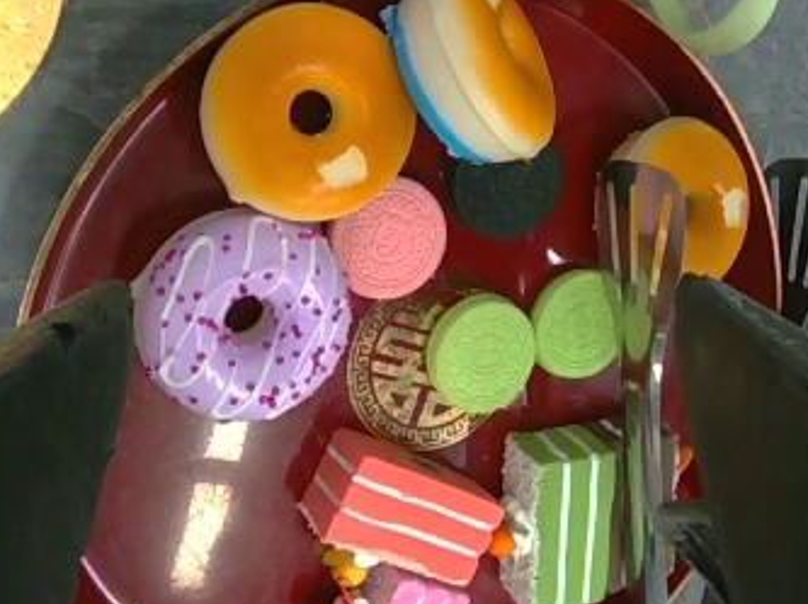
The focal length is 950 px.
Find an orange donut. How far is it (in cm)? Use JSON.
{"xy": [702, 185], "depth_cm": 36.3}
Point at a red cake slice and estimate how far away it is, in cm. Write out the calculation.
Location: (399, 508)
Edge pixels: (313, 473), (485, 552)
Apparent span = sqrt((485 - 313)^2 + (552 - 473)^2) = 189 px
Real span ≈ 7.1 cm
Distance = focal length * real span / apparent span = 950 * 7.1 / 189 = 35.7 cm
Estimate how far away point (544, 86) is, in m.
0.32
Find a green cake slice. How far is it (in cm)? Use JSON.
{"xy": [564, 517], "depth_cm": 36.1}
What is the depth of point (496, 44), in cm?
29.6
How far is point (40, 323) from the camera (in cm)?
12.2
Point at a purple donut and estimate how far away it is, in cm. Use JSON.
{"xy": [241, 314], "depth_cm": 31.4}
